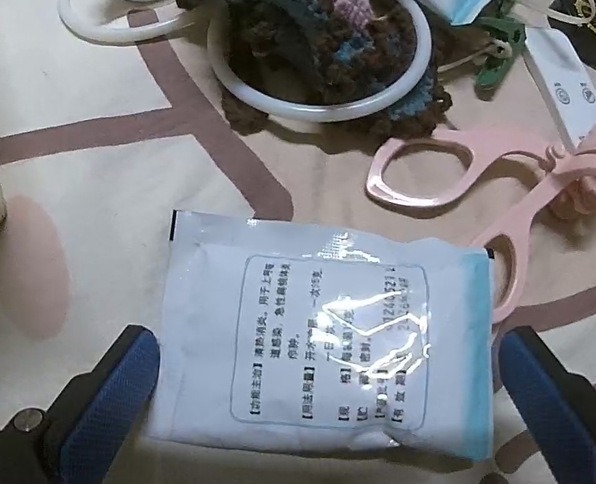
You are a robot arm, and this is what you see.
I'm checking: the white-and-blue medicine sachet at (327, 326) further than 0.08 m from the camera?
Yep.
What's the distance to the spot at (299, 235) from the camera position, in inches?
4.7 in.
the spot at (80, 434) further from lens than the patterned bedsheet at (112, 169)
Nope.
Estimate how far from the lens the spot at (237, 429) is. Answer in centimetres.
10.0 cm.
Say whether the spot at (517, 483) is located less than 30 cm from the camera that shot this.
Yep.
